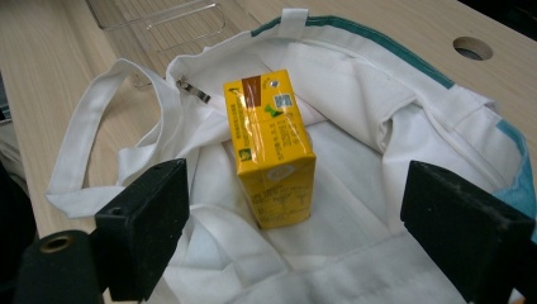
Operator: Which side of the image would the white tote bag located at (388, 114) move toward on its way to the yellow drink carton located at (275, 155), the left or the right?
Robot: left
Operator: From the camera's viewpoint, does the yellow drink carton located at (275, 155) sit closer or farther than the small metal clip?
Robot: closer
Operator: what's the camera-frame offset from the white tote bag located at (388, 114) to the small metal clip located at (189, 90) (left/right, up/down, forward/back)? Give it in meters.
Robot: left 0.172, up 0.032, forward 0.059
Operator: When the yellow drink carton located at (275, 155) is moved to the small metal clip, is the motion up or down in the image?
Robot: up
